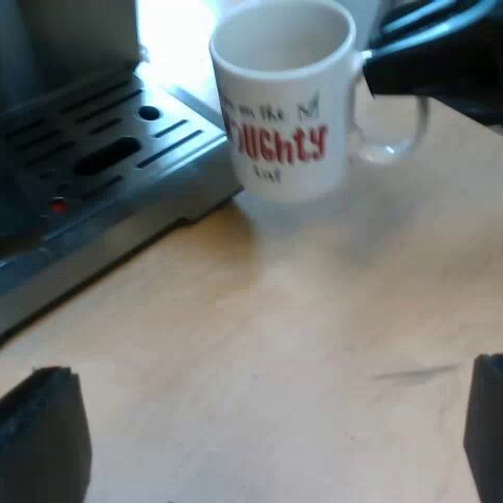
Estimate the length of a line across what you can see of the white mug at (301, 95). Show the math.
Physical span ~ 7.5 cm
Edge pixels: (222, 111), (355, 85)
Apparent span = sqrt((355 - 222)**2 + (111 - 85)**2) = 136 px
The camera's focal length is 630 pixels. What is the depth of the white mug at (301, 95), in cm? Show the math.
Depth = focal length * physical span / apparent span = 630 * 7.5 / 136 = 34.7 cm
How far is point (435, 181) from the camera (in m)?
0.574
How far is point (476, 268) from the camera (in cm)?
50.7
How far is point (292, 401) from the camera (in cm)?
39.9
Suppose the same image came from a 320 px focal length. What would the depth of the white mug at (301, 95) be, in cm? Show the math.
Depth = focal length * physical span / apparent span = 320 * 7.5 / 136 = 17.6 cm
